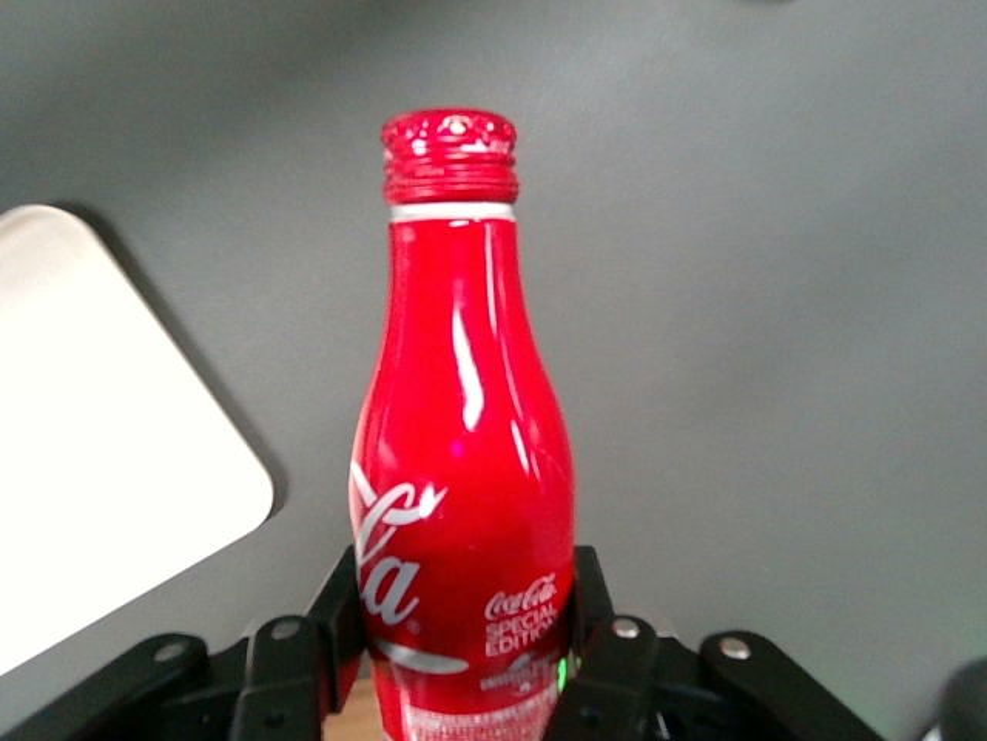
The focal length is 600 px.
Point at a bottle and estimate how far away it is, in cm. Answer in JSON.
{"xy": [460, 470], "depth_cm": 11.3}
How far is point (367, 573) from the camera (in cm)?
12.3
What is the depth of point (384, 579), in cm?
12.0
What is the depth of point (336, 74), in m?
0.399
